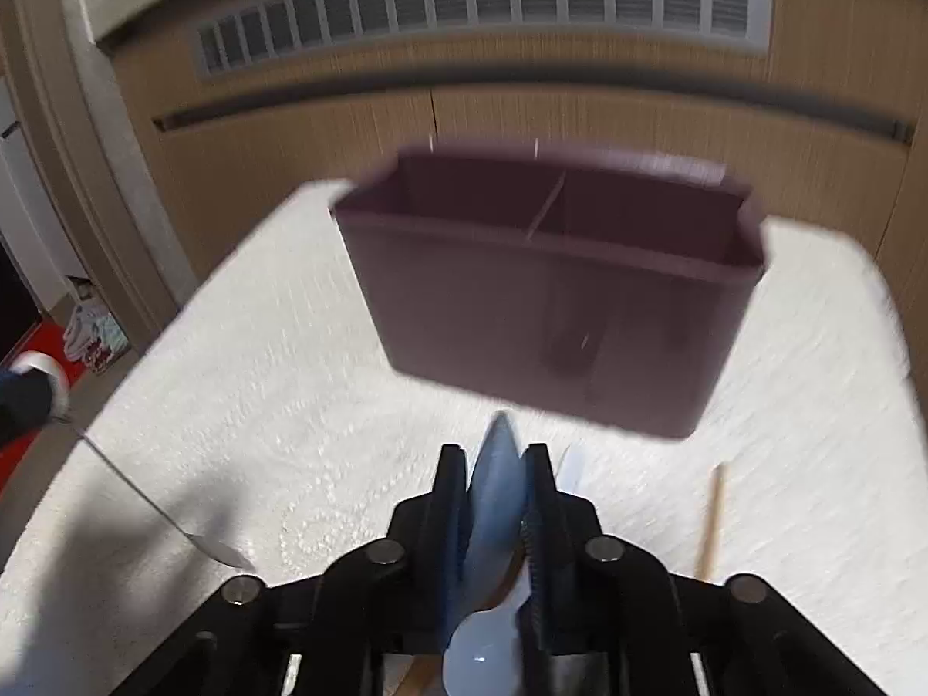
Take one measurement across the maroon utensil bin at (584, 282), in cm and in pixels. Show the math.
Physical span ≈ 13.5 cm
Edge pixels: (511, 400), (569, 148)
Span in the image = √((569 - 511)² + (400 - 148)²) = 259 px
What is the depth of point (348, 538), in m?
0.20
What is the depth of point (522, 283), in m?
0.19
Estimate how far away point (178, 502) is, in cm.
21.6
